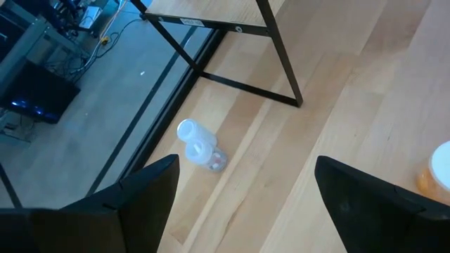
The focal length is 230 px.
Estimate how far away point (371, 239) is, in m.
0.07
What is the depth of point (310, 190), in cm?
26.9
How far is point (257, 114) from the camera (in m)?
0.34
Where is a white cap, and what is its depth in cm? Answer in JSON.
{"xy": [199, 150], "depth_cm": 29.2}
